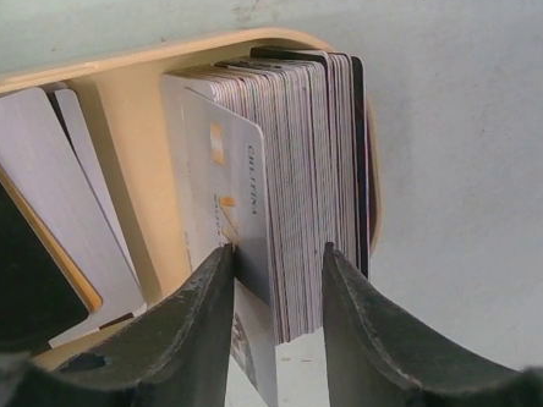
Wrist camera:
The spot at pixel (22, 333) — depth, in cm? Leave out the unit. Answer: 17.9
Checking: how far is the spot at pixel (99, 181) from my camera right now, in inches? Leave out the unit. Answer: 7.2
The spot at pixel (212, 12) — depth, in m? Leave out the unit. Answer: 0.189
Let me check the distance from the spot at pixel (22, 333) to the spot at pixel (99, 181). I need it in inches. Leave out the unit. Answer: 2.2
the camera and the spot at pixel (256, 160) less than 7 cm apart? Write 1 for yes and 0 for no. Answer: 0
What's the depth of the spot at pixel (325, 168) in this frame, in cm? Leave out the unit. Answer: 15.5
